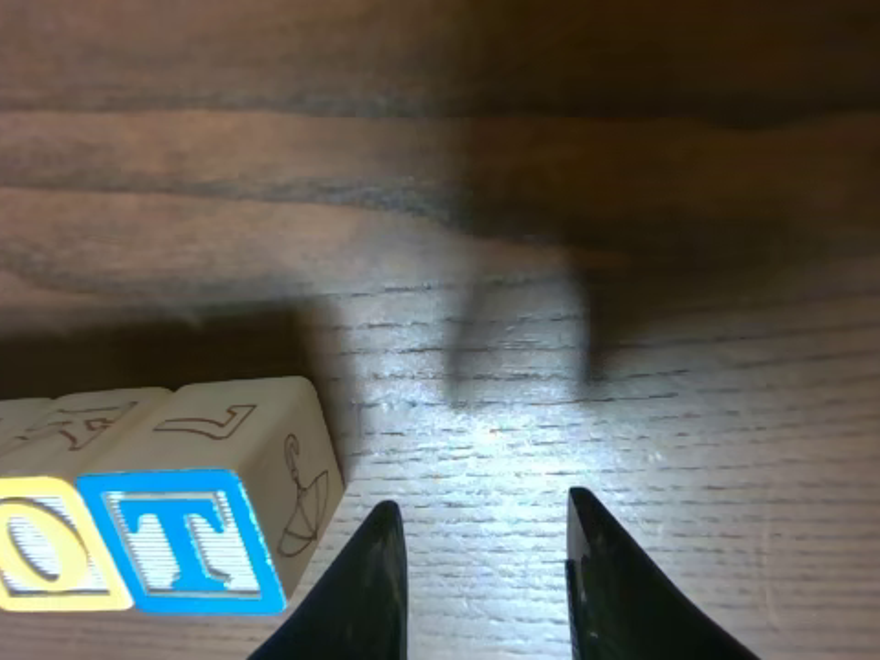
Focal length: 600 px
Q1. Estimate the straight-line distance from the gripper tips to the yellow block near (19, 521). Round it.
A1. 8 centimeters

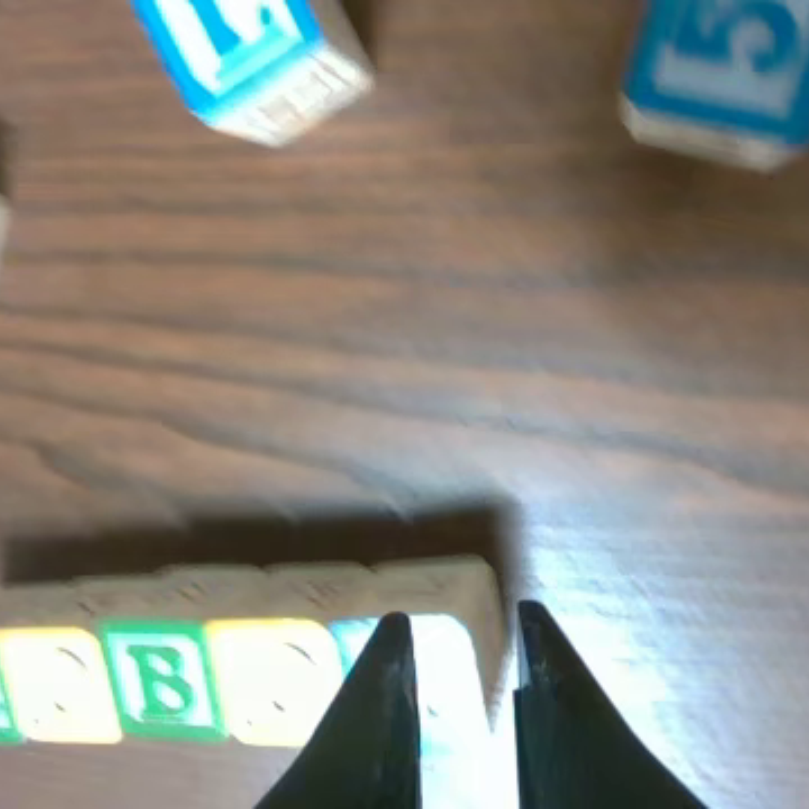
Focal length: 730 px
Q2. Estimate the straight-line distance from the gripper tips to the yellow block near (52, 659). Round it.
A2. 13 centimeters

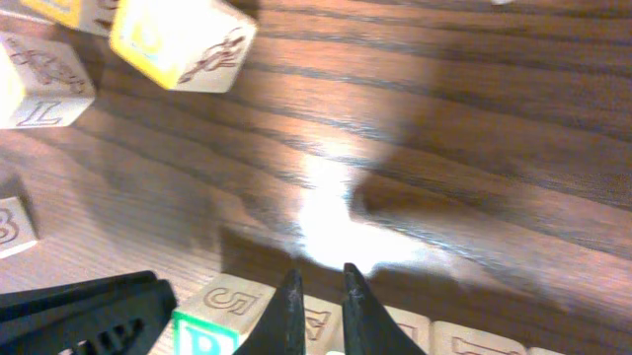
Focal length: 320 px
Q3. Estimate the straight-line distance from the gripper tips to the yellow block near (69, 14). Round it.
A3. 12 centimeters

